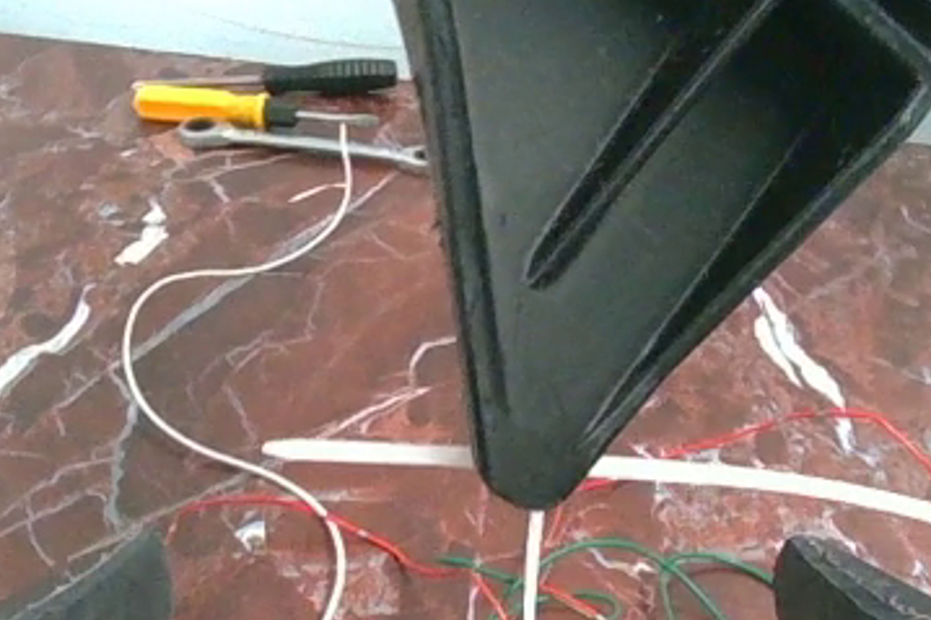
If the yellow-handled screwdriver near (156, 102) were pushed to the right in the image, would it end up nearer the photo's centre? yes
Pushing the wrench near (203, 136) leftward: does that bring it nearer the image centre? no
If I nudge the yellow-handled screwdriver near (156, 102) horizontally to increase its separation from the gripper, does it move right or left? left
